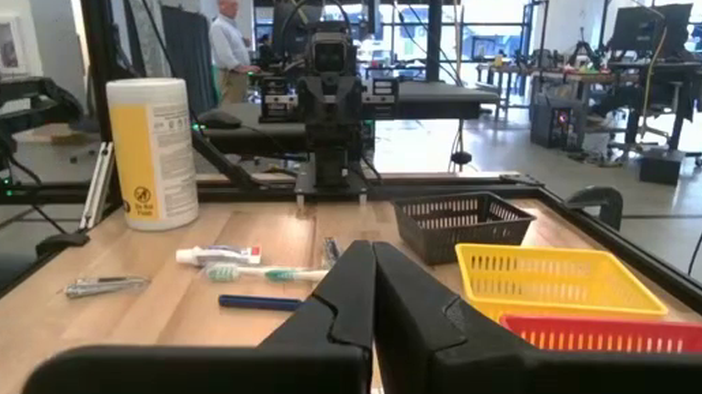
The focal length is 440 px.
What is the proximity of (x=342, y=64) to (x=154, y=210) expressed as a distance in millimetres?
334

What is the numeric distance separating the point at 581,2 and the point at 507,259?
5.24 meters

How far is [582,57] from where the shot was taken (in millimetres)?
4613

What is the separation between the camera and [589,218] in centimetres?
65.3

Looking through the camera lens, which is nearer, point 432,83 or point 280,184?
point 280,184

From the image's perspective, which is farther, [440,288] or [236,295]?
[236,295]

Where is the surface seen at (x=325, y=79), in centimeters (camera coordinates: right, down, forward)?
(-3.5, -15.7, 58.5)

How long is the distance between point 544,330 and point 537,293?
13.4cm

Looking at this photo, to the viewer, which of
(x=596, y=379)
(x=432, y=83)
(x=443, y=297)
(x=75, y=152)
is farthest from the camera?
(x=75, y=152)

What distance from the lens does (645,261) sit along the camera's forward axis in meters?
0.53

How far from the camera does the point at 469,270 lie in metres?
0.47

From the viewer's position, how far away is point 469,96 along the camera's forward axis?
1121mm

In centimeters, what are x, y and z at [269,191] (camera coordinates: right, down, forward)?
(-14.2, -1.0, 76.2)

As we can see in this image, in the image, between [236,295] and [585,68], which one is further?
[585,68]

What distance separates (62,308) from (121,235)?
192 millimetres

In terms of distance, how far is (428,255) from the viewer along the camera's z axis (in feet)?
1.73

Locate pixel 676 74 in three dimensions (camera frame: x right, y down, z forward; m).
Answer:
(2.818, -1.066, 3.865)

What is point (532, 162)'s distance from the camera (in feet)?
13.59

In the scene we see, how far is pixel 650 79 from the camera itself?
3.92m

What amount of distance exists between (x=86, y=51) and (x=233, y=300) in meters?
0.49

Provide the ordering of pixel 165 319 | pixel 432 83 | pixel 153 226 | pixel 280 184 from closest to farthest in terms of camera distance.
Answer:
pixel 165 319
pixel 153 226
pixel 280 184
pixel 432 83

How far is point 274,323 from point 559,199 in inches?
20.32

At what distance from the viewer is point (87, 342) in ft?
1.28
